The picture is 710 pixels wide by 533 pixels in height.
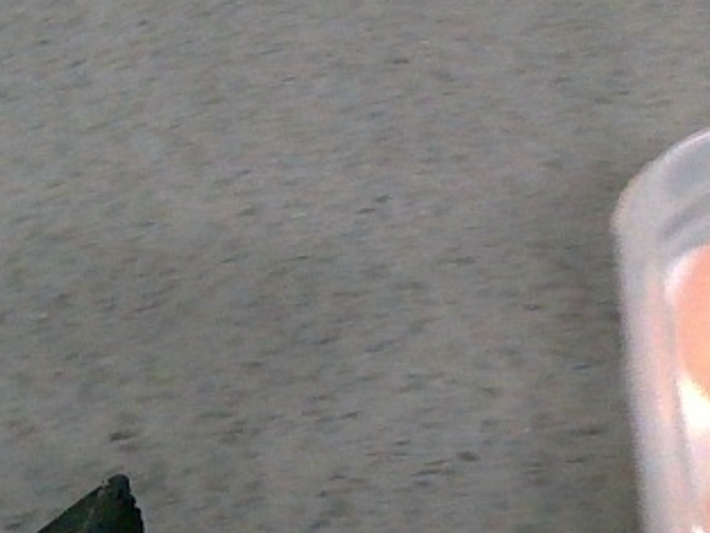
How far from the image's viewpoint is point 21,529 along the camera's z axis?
20.8 cm

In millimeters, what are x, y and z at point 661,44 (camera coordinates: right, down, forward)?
(98, -71, 286)

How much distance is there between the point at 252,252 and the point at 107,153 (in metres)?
0.06

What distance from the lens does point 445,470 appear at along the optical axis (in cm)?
20.6

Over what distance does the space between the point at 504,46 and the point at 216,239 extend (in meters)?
0.11

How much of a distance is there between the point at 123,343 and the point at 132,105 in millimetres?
90

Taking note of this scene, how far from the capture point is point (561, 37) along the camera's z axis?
293 millimetres

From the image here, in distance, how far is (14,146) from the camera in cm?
28.6

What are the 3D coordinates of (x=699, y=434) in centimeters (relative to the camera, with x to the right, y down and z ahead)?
(6.1, 3.0, 15.5)

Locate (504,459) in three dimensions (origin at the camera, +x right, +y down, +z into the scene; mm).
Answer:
(35, 45, 206)

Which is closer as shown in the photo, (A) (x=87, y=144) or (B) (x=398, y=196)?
(B) (x=398, y=196)

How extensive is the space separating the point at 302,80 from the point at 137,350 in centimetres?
10.7

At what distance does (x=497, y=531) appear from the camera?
19.5 cm

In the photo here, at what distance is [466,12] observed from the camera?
307mm

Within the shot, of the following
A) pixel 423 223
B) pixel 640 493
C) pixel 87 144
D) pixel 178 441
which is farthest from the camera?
pixel 87 144

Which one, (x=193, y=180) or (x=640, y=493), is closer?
(x=640, y=493)

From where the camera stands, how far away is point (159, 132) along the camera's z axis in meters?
0.28

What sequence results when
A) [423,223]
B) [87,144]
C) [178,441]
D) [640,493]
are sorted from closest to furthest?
1. [640,493]
2. [178,441]
3. [423,223]
4. [87,144]

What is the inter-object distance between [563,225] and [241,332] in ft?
0.30

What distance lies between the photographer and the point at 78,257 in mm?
256

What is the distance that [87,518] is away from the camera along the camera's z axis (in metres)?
0.09

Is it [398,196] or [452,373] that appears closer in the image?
[452,373]
